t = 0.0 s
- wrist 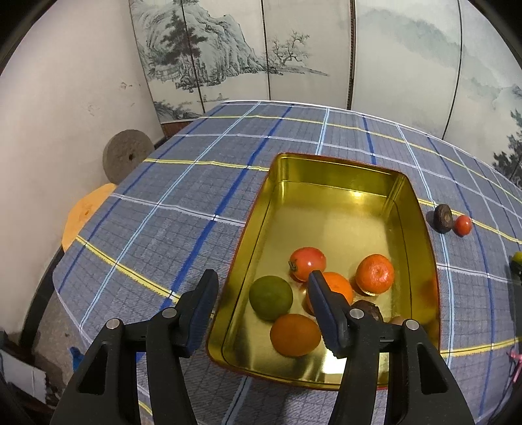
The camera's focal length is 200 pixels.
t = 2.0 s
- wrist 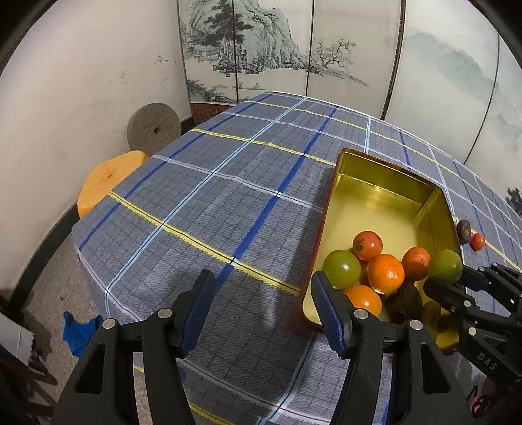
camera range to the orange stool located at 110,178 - 54.7 cm.
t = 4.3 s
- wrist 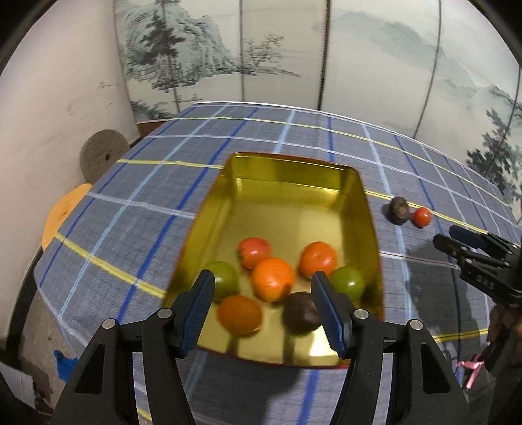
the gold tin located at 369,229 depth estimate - 19.0 cm.
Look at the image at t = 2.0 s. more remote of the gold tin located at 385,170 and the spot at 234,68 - The spot at 234,68.
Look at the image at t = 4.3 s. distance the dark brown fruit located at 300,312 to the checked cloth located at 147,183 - 30.9 cm.
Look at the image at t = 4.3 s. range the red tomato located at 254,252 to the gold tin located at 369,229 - 12.2 cm.
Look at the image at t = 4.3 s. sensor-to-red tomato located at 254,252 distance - 19.0 cm.
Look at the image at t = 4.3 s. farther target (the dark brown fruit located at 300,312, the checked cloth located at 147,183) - The checked cloth.
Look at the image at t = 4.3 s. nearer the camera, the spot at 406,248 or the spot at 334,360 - The spot at 334,360.
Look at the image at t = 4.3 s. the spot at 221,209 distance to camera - 25.5 cm.
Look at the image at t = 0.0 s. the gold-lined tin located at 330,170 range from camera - 24.2 cm.
